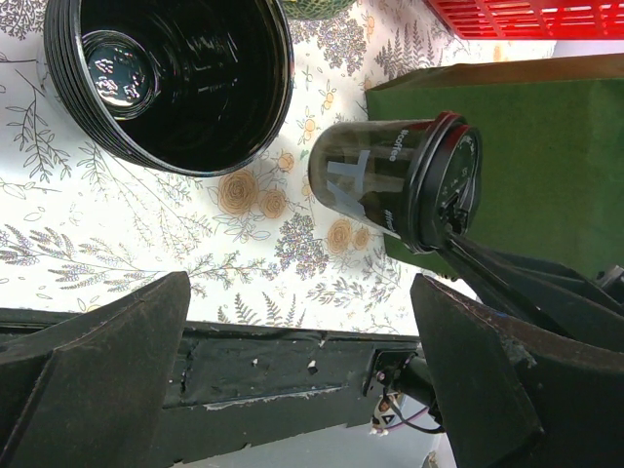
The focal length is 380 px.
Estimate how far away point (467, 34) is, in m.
0.477
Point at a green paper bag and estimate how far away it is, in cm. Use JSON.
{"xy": [549, 116], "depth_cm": 28.5}
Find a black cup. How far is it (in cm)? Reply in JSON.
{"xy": [404, 177], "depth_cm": 21.4}
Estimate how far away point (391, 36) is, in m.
0.413
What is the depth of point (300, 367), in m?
0.433
